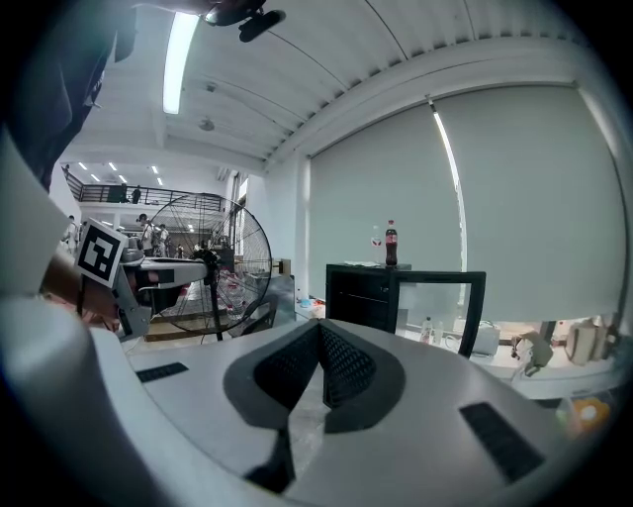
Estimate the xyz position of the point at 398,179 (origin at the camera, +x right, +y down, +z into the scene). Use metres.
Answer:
(0.744, -0.658, 1.248)

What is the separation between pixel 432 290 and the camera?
49.6 centimetres

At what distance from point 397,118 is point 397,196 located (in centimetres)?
91.6

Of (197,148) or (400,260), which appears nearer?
(400,260)

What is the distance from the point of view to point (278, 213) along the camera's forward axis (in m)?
2.408

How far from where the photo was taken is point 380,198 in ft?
4.560

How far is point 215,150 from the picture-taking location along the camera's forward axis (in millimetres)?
2115

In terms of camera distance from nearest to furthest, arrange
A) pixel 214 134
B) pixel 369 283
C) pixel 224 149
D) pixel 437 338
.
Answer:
pixel 369 283, pixel 437 338, pixel 214 134, pixel 224 149

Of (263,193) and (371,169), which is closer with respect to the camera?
(371,169)

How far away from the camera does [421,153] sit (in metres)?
1.062

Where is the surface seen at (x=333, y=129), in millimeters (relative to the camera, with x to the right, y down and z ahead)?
(188, -1586, 1661)

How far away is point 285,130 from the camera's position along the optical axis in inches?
78.38

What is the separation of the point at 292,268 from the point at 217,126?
2535 mm

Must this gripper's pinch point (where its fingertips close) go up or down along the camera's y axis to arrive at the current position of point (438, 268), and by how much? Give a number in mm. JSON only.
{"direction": "down", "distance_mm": 106}

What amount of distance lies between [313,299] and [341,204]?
135.3 centimetres

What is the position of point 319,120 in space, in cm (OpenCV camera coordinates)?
(0.5, -171.9, 163.1)

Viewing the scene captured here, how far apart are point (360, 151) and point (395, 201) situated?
2.576 feet

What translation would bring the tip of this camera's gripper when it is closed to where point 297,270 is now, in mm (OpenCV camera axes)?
(-302, 247, 1929)

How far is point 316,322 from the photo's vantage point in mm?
104

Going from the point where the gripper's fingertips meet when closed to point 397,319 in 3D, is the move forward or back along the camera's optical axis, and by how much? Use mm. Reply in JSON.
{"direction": "forward", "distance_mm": 438}

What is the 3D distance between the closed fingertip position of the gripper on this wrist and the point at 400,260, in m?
1.364

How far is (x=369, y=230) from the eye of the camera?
4.856 feet

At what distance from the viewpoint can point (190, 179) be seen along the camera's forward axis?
5.374m

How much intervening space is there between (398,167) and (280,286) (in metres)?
1.894

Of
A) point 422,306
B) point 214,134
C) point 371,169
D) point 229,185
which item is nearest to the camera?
point 422,306

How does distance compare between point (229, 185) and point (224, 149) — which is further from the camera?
point (229, 185)

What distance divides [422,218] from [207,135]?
3.275m
